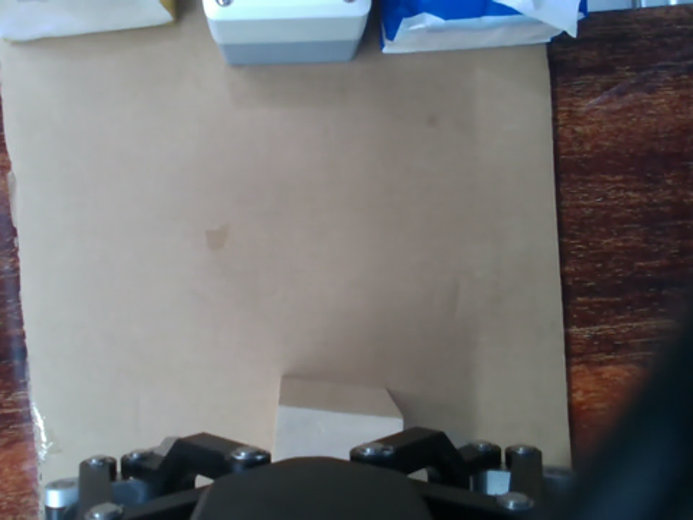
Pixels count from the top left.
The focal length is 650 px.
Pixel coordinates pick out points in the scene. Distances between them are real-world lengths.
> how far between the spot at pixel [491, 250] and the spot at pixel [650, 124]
I'd say 11.3 centimeters.
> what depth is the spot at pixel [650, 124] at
37.1 centimeters, roughly.
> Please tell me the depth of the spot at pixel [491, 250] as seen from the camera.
It's 36.3 centimeters away.
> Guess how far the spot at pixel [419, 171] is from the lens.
Looks like 35.7 centimeters.
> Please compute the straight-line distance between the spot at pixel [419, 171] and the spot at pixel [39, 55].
Roughly 21.0 centimeters in a straight line.
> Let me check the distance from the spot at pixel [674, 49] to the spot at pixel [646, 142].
Best guess: 5.4 centimeters.
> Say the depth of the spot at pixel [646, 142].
I'd say 37.1 centimeters.
